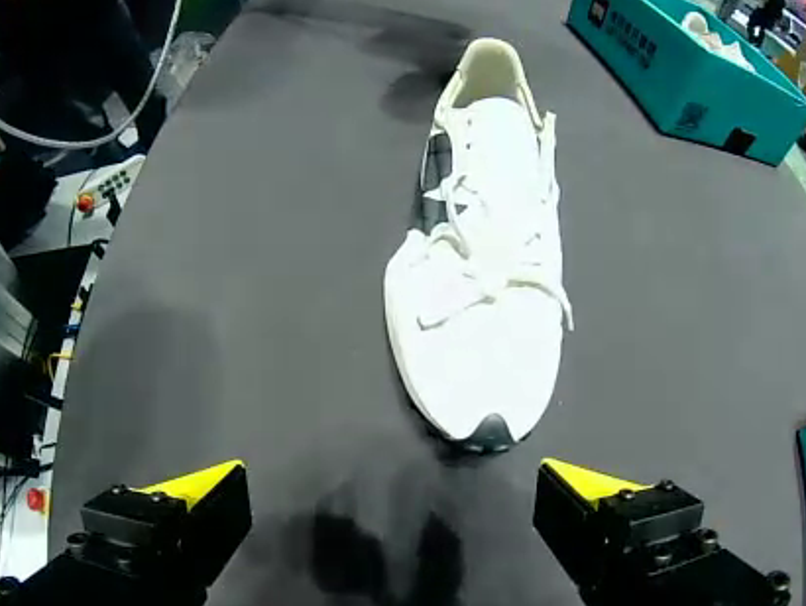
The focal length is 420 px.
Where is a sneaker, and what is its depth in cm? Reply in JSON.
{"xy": [486, 270], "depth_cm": 21.7}
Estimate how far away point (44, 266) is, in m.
0.56
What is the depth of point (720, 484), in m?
0.22
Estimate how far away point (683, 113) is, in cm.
38.4
